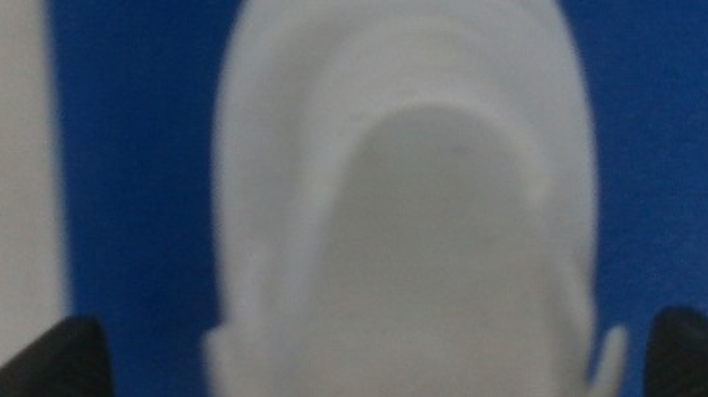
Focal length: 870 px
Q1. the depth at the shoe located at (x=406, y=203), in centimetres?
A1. 13.3 cm

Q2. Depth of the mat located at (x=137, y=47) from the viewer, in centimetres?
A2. 13.1 cm

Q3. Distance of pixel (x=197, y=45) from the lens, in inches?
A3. 5.2 in

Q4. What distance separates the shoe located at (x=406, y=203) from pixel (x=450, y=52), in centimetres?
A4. 2.4 cm

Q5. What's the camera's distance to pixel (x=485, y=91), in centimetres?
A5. 12.9 cm

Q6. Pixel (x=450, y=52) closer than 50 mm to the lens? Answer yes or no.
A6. no

